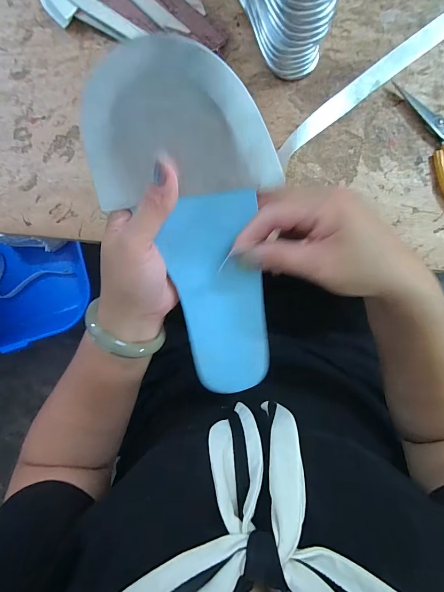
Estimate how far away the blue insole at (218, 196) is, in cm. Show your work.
Edge pixels: (97, 66), (269, 365)
Physical span: about 26.2 cm
Span in pixels = sqrt((269 - 97)^2 + (365 - 66)^2) = 345 px
Focal length: about 310 px
Depth = focal length * physical span / span in pixels = 310 * 26.2 / 345 = 23.5 cm
